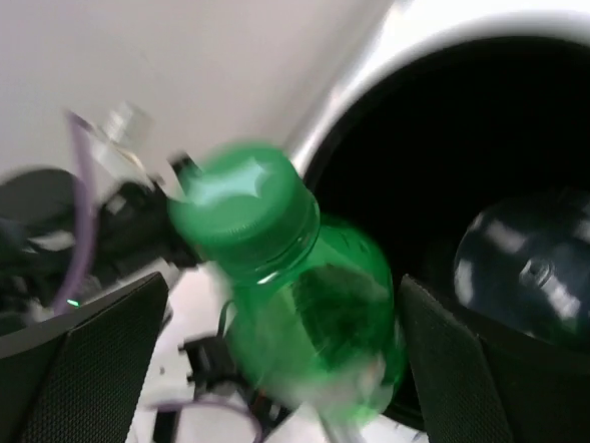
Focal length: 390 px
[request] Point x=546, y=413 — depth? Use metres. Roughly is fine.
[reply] 0.06 m
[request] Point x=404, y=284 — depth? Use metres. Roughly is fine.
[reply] 0.15 m
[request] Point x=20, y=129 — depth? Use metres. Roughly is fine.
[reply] 0.54 m
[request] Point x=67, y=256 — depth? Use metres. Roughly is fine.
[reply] 0.29 m
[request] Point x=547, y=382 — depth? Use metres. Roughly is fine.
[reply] 0.06 m
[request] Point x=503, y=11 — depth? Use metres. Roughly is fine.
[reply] 0.52 m
